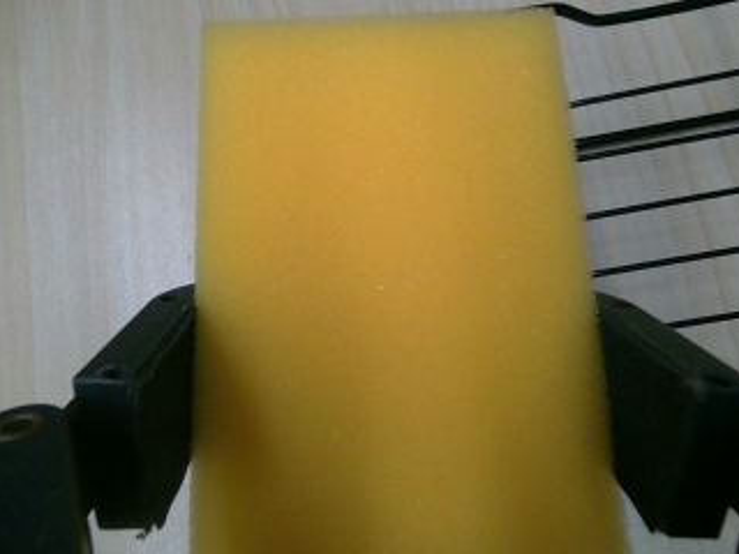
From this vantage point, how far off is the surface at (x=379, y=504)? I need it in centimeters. 6.7
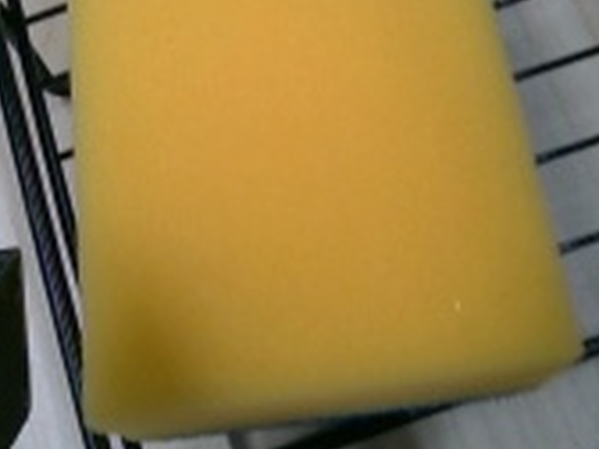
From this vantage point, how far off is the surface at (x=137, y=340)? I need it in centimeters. 11.0
